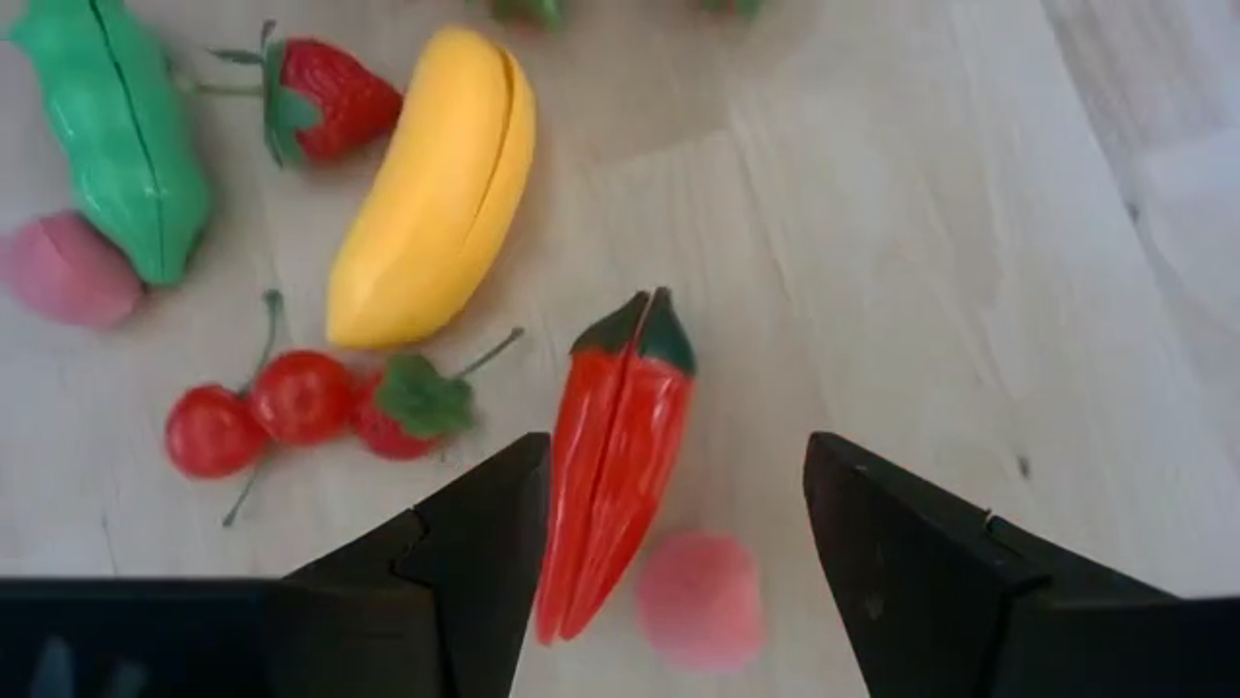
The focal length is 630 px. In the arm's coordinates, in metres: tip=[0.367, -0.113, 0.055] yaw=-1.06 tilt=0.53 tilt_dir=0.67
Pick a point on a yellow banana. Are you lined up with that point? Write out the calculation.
Yellow banana: pixel (436, 185)
Spot straight below the gripper: (685, 465)
Offset right in the image ~ -0.059 m
Offset up in the image ~ 0.067 m
Image right, in the arm's axes = (cos(yaw), sin(yaw)) = (cos(-1.06), sin(-1.06)) = (0.489, -0.872)
Image up, in the arm's axes = (-sin(yaw), cos(yaw)) = (0.872, 0.489)
Move = offset right * image right + offset up * image up = -0.059 * (0.489, -0.872) + 0.067 * (0.872, 0.489) = (0.030, 0.084) m
New position = tip + move = (0.367, -0.113) + (0.030, 0.084) = (0.397, -0.029) m
Length of the move = sqrt(0.030**2 + 0.084**2) = 0.089 m
Lined up (within 0.02 m)? 0.089 >= 0.02, so no
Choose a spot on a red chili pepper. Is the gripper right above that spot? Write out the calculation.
Red chili pepper: pixel (619, 456)
Spot straight below the gripper: (685, 465)
Offset right in the image ~ -0.015 m
Offset up in the image ~ 0.002 m
Image right, in the arm's axes = (cos(yaw), sin(yaw)) = (cos(-1.06), sin(-1.06)) = (0.489, -0.872)
Image up, in the arm's axes = (-sin(yaw), cos(yaw)) = (0.872, 0.489)
Move = offset right * image right + offset up * image up = -0.015 * (0.489, -0.872) + 0.002 * (0.872, 0.489) = (-0.006, 0.014) m
New position = tip + move = (0.367, -0.113) + (-0.006, 0.014) = (0.361, -0.099) m
Length of the move = sqrt((-0.006)**2 + 0.014**2) = 0.015 m
Lined up (within 0.02 m)? 0.015 < 0.02, so yes
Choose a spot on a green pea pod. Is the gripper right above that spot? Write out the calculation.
Green pea pod: pixel (119, 126)
Spot straight below the gripper: (685, 465)
Offset right in the image ~ -0.149 m
Offset up in the image ~ 0.089 m
Image right, in the arm's axes = (cos(yaw), sin(yaw)) = (cos(-1.06), sin(-1.06)) = (0.489, -0.872)
Image up, in the arm's axes = (-sin(yaw), cos(yaw)) = (0.872, 0.489)
Move = offset right * image right + offset up * image up = -0.149 * (0.489, -0.872) + 0.089 * (0.872, 0.489) = (0.005, 0.173) m
New position = tip + move = (0.367, -0.113) + (0.005, 0.173) = (0.372, 0.060) m
Length of the move = sqrt(0.005**2 + 0.173**2) = 0.173 m
Lined up (within 0.02 m)? 0.173 >= 0.02, so no
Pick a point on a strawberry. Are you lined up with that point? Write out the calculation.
Strawberry: pixel (332, 101)
Spot straight below the gripper: (685, 465)
Offset right in the image ~ -0.090 m
Offset up in the image ~ 0.094 m
Image right, in the arm's axes = (cos(yaw), sin(yaw)) = (cos(-1.06), sin(-1.06)) = (0.489, -0.872)
Image up, in the arm's axes = (-sin(yaw), cos(yaw)) = (0.872, 0.489)
Move = offset right * image right + offset up * image up = -0.090 * (0.489, -0.872) + 0.094 * (0.872, 0.489) = (0.038, 0.124) m
New position = tip + move = (0.367, -0.113) + (0.038, 0.124) = (0.405, 0.011) m
Length of the move = sqrt(0.038**2 + 0.124**2) = 0.130 m
Lined up (within 0.02 m)? 0.130 >= 0.02, so no
